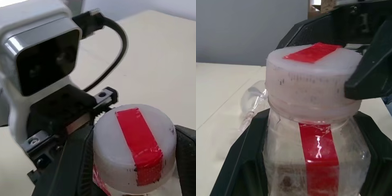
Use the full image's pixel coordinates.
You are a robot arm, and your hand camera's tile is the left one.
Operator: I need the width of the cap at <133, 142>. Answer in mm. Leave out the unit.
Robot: 34
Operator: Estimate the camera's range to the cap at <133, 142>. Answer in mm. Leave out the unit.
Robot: 87
